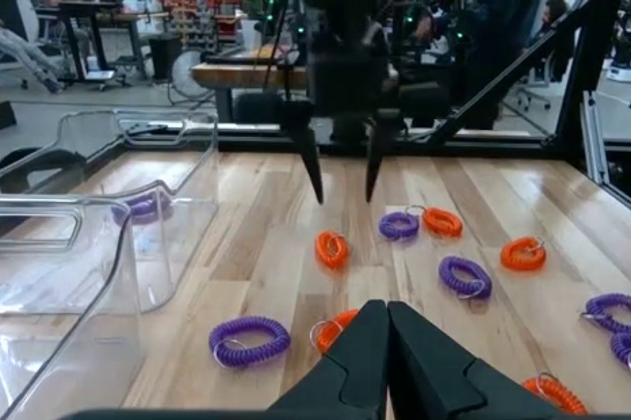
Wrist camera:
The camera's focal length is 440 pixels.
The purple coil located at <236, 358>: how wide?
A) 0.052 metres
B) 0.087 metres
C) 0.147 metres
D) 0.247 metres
A

